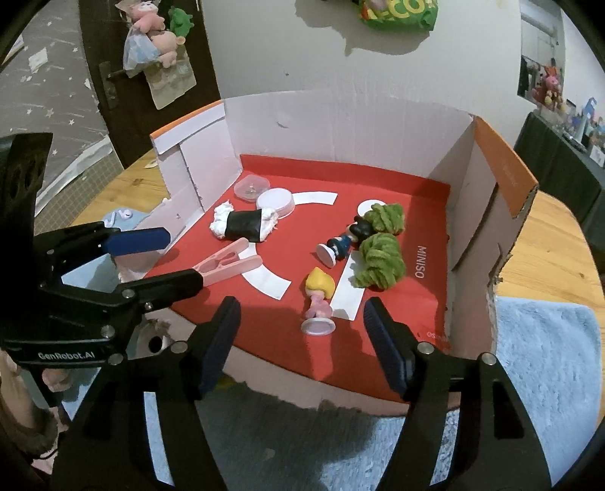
The distance from the camera to pixel (230, 64) comes out to 111.5 centimeters.
The photo places pixel (338, 334) at a depth of 14.3 centimeters.
The z-distance from the camera to pixel (203, 351) is 7.0 centimeters.
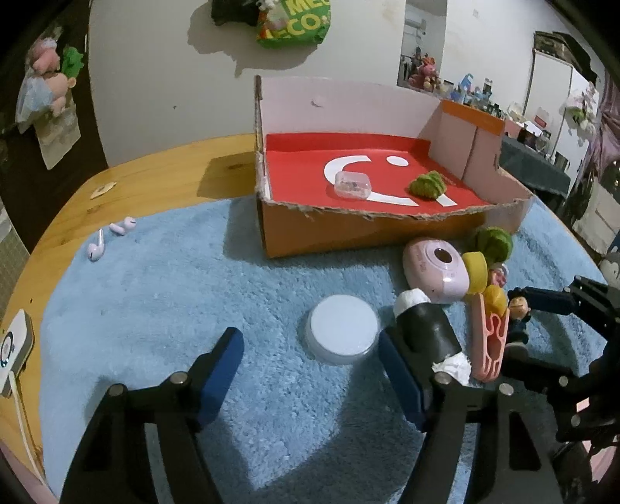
The distance from the camera to pixel (389, 178) comes out to 25.6 centimeters.
The photo places pixel (269, 288) at a depth of 14.5 centimeters.
The z-distance from the camera to pixel (140, 286) is 13.9 centimeters.
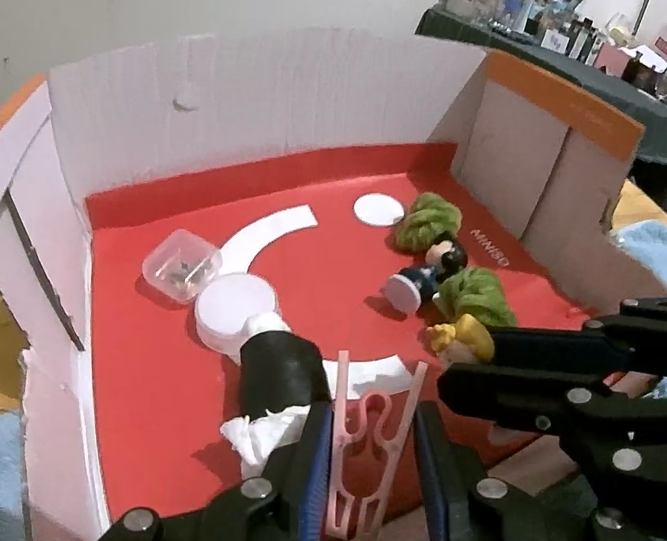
The distance from the camera to pixel (123, 319) comes out to 17.7 centimeters.
The photo places pixel (445, 174) at a depth of 29.5 centimeters.
The z-distance from the camera to pixel (345, 24) is 109.8 centimeters.
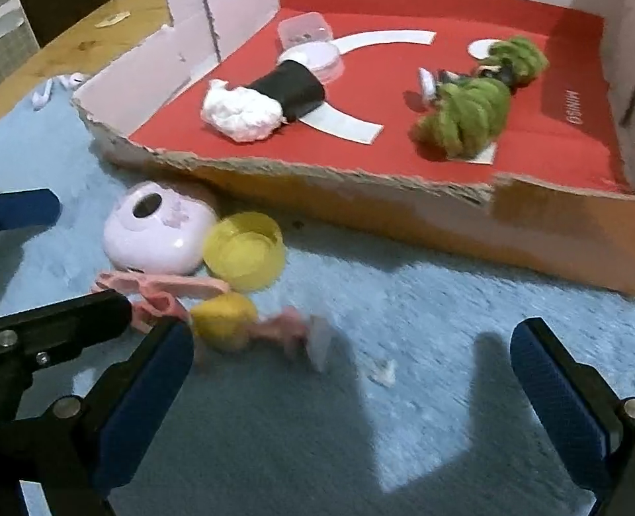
The distance from the camera to pixel (491, 137) comes out to 15.6 centimeters.
The photo places pixel (106, 237) at a depth of 15.3 centimeters.
The z-distance from the camera to pixel (544, 5) is 20.6 centimeters.
